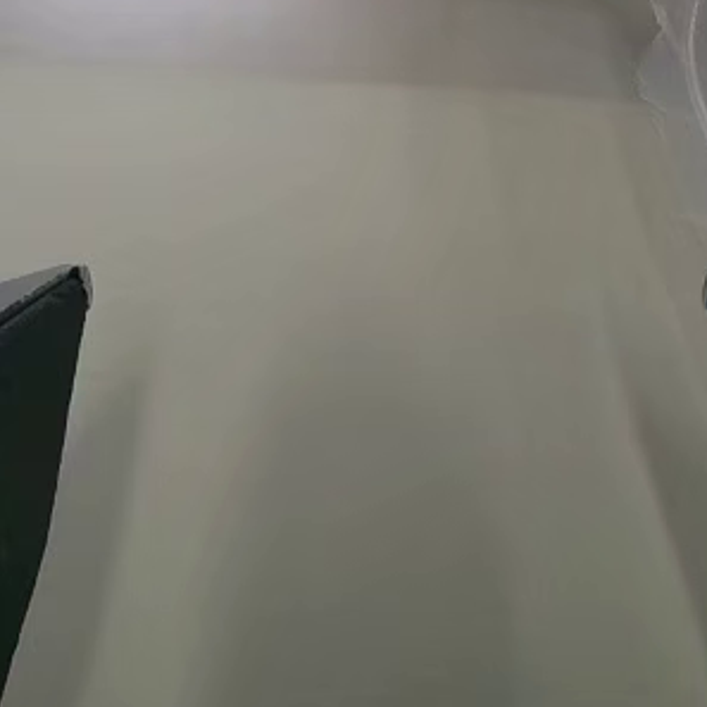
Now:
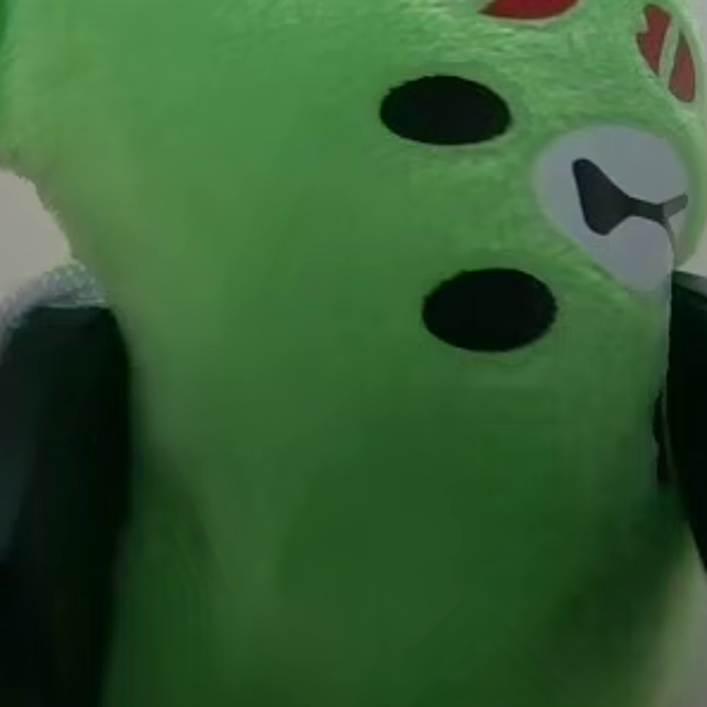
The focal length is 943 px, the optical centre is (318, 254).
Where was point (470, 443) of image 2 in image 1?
out of view
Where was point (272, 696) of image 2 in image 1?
out of view
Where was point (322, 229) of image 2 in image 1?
out of view
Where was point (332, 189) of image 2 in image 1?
out of view
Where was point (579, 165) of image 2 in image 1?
out of view
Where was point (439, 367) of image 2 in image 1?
out of view
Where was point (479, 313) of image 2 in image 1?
out of view
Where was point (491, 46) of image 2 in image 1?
out of view
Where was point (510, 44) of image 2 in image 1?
out of view
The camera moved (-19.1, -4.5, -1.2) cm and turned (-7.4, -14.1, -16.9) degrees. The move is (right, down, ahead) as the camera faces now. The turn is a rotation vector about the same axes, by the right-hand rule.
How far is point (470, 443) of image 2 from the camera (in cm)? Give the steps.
Same point in image 1: out of view, so can't triangulate
Depth: about 7.4 cm
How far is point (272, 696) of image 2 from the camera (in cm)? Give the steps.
Same point in image 1: out of view, so can't triangulate
Depth: about 8.1 cm
